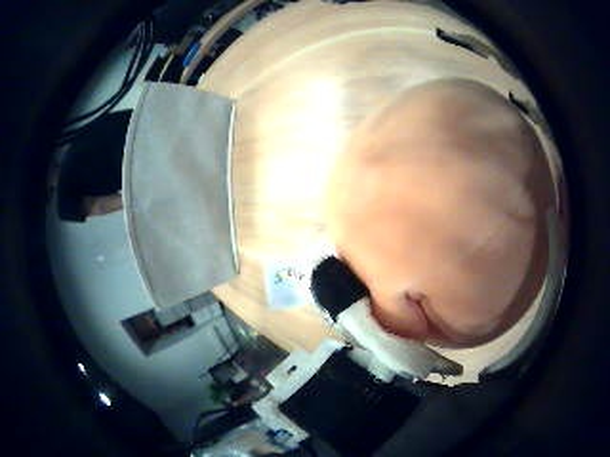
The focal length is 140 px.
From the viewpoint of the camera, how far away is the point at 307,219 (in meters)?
0.15

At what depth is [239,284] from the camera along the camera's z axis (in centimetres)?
26.8

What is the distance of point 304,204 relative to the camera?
0.478 feet

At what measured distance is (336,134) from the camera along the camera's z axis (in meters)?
0.11

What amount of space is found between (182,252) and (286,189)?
169 millimetres

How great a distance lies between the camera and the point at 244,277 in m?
0.25

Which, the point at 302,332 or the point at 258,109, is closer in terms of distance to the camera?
the point at 258,109

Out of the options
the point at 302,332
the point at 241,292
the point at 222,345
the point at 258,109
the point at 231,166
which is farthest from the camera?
the point at 222,345

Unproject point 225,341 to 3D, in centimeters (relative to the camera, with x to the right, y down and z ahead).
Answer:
(-184.6, 280.5, 258.0)

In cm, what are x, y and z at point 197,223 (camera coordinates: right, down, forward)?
(-15.0, -0.2, 17.8)

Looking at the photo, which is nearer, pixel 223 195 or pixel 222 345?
pixel 223 195

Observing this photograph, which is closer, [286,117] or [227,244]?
[286,117]

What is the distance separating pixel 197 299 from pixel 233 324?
1.09 m

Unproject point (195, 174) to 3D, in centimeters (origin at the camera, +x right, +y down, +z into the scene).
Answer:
(-14.7, -6.9, 16.3)

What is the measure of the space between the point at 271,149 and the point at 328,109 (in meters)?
0.08

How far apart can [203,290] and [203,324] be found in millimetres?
3490

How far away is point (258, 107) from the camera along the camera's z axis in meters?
0.16

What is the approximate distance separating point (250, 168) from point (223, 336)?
403.1cm

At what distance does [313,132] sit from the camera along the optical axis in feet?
0.41

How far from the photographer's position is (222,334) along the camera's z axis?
2.56 meters

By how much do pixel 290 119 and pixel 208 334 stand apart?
390.6 cm

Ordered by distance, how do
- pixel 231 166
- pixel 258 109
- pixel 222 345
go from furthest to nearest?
1. pixel 222 345
2. pixel 231 166
3. pixel 258 109

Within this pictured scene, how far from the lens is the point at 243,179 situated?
0.647 ft
